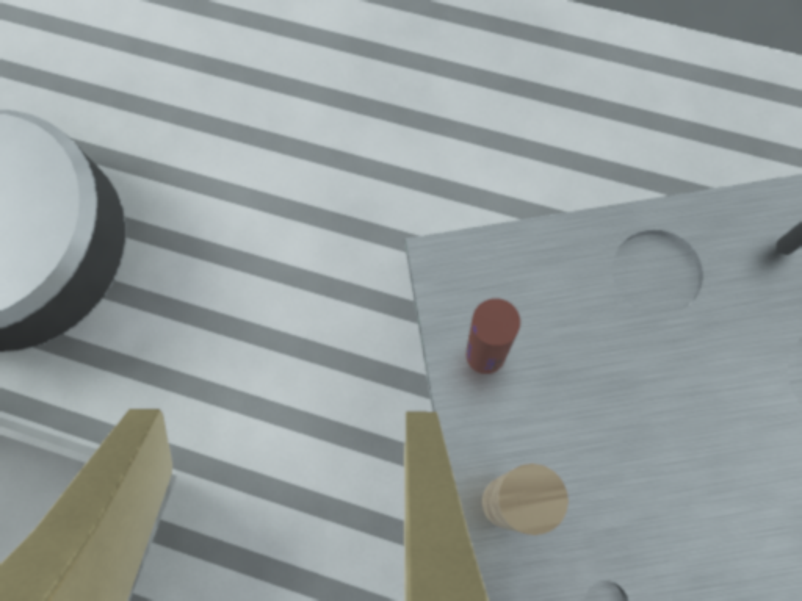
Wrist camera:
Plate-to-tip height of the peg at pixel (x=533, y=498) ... 0.07 meters
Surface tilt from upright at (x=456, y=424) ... 90°
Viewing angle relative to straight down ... 16°
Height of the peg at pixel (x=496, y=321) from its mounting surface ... 0.05 meters
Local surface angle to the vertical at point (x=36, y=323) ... 0°
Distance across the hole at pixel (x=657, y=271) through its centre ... 0.03 meters
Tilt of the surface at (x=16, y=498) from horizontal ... 0°
